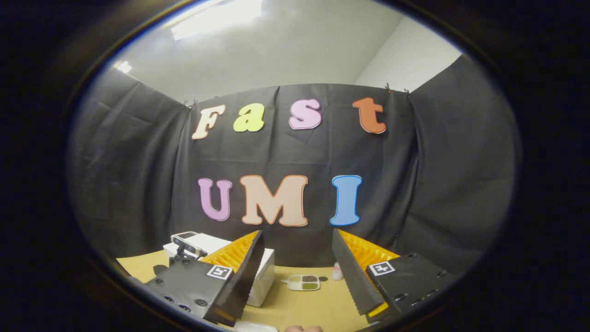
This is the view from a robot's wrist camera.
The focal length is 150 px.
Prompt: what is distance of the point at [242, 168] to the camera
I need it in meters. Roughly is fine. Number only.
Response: 0.80

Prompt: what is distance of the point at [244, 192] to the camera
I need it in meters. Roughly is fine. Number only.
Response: 0.78

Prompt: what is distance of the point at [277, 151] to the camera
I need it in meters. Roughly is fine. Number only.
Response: 0.79

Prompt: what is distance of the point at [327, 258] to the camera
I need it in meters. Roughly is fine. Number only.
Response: 0.71

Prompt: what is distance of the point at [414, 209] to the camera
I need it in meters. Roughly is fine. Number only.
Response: 0.64

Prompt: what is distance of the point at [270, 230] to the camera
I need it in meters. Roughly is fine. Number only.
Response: 0.74

